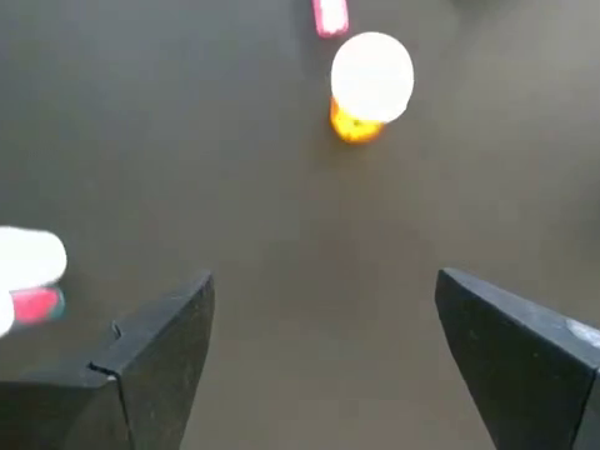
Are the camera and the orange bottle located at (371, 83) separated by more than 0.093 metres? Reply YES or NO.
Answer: YES
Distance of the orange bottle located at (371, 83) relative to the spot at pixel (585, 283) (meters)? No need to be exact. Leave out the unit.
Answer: 0.21
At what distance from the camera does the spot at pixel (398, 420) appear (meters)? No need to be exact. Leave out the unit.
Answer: 0.27
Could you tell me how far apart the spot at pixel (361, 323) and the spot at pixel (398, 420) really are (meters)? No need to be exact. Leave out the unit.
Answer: 0.07
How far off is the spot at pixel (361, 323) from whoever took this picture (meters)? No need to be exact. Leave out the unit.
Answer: 0.28
